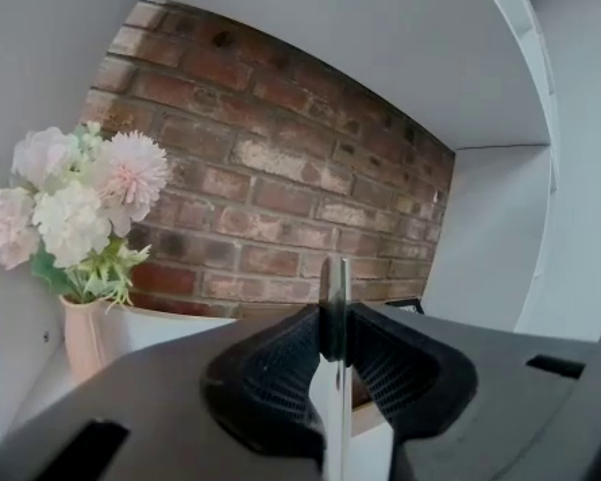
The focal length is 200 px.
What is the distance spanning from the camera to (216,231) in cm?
33.4

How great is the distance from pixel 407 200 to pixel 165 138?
1.742 feet

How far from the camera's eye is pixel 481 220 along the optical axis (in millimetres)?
336

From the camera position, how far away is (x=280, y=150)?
1.088 feet

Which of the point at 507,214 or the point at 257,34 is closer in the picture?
the point at 257,34

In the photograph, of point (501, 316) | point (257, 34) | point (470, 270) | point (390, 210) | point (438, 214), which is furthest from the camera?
point (438, 214)

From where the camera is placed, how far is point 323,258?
42.1 centimetres

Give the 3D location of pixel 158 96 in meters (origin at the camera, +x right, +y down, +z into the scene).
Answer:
(-0.230, -0.210, 0.241)

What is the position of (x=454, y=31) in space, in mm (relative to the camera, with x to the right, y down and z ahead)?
(162, -222, 111)

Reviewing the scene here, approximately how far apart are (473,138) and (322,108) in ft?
1.11

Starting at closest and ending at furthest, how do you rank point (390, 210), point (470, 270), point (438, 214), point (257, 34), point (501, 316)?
point (257, 34) < point (501, 316) < point (470, 270) < point (390, 210) < point (438, 214)

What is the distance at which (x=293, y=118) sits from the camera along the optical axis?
322 mm

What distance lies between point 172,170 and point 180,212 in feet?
0.22

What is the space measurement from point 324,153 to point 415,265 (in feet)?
1.40

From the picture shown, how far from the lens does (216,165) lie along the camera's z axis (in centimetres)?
30.5

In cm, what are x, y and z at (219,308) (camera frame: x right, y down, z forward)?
(-14.9, 12.7, 36.9)

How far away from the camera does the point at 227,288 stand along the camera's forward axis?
1.199 feet

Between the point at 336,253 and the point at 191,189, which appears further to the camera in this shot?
the point at 336,253

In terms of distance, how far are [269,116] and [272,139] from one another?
4.1 cm

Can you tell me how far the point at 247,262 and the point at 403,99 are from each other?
1.347ft

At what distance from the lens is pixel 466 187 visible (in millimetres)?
367

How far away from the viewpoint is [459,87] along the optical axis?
7.54 inches

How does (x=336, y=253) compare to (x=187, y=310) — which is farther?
(x=336, y=253)
